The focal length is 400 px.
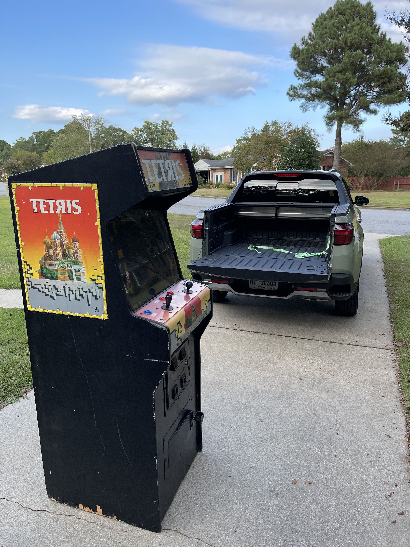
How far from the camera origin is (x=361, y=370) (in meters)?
3.88

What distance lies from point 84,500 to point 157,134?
7292 cm

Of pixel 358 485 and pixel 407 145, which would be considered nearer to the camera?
pixel 358 485

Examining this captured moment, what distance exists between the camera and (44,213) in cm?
190

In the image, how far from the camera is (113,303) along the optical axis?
189 cm

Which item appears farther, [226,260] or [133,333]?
[226,260]

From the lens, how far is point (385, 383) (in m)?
3.64

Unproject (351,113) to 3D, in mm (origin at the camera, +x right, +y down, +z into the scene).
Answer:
(11059, -12063, 30281)

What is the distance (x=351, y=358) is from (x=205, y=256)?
2140 millimetres

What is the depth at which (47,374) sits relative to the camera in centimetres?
212

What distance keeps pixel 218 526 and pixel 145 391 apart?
2.87ft

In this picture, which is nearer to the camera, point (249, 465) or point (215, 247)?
point (249, 465)

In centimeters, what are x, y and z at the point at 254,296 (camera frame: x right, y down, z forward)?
(60, 27, 482)

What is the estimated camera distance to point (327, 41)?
29.2 metres

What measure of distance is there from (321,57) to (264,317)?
3145cm

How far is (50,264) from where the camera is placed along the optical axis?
1.95m

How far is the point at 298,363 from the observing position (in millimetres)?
4039

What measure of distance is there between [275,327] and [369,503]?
110 inches

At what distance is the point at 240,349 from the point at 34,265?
2790 mm

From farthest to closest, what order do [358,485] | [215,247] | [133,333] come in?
[215,247]
[358,485]
[133,333]

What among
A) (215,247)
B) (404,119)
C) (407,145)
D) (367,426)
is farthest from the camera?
(407,145)

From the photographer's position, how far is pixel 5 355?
3967 mm

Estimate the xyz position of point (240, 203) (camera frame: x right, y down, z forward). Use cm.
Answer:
(52, -103, 595)
